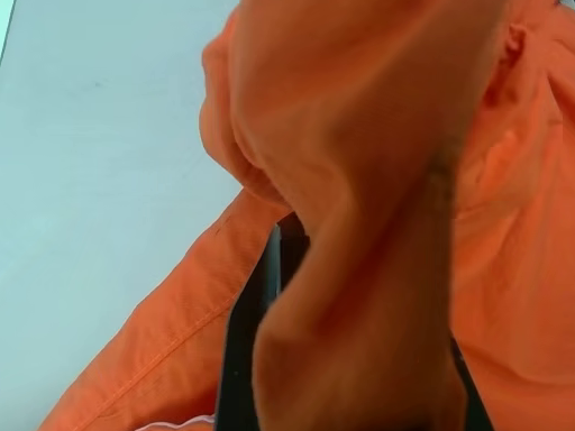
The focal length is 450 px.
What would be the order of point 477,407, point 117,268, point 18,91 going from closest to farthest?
point 477,407 < point 117,268 < point 18,91

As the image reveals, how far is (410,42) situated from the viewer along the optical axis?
0.288ft

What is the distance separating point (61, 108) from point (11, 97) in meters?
0.05

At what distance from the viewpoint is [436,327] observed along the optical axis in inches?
2.93

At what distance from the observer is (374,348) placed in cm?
7.4

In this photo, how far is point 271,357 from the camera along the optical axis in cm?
7.4

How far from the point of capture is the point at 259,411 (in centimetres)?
6.9

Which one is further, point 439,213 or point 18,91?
point 18,91

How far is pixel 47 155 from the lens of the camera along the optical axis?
28.5 centimetres

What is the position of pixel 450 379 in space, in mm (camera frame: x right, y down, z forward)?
(27, 27, 73)

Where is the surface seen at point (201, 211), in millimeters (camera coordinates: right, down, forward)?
(-49, -2, 251)

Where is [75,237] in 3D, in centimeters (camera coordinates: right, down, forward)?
(-12.4, 1.3, 25.6)

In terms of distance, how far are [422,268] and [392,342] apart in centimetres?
1.4

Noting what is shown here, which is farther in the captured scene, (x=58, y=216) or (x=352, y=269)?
(x=58, y=216)

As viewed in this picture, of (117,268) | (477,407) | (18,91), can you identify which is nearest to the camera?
(477,407)

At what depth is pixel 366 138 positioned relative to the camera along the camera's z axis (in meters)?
0.08

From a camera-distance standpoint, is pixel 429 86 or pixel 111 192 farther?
pixel 111 192

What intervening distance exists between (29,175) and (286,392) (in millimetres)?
272

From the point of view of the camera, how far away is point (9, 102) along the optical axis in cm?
31.0

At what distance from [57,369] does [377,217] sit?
213 millimetres

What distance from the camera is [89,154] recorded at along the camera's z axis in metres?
0.28

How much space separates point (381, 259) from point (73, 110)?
0.935 ft
